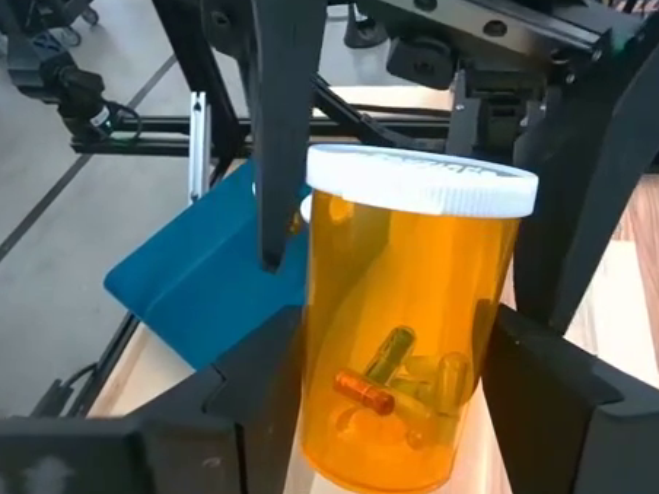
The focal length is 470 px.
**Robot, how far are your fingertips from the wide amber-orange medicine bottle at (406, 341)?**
I'd put it at 0.9 inches.

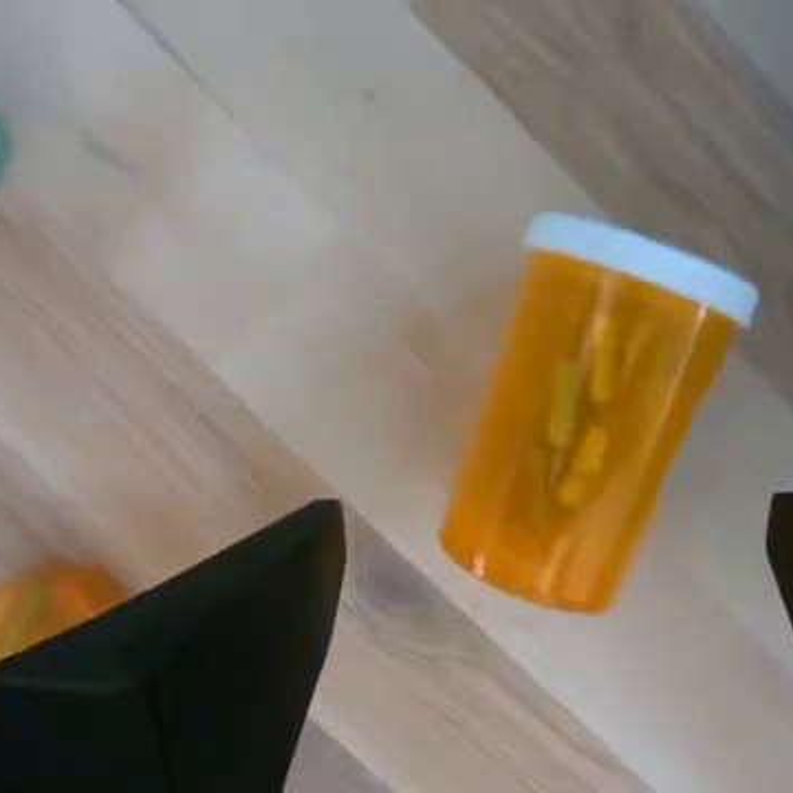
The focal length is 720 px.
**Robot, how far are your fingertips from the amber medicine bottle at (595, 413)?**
I'd put it at 1.0 inches.

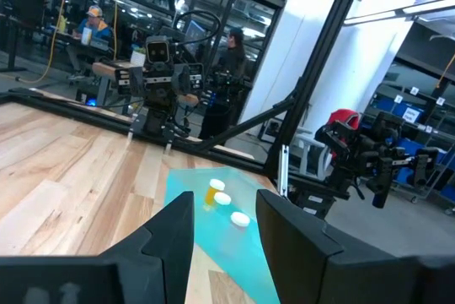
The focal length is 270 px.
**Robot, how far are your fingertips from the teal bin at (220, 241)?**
I'd put it at 11.5 inches.

